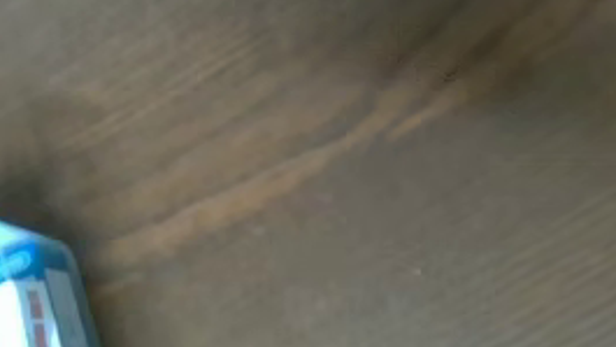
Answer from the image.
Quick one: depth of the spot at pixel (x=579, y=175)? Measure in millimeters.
329 mm
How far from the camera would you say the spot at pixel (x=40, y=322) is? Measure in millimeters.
336 mm
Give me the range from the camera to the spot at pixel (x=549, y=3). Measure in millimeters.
352 mm
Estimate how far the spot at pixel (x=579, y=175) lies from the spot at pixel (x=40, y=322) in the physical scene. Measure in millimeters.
248 mm
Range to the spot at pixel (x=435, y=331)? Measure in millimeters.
332 mm
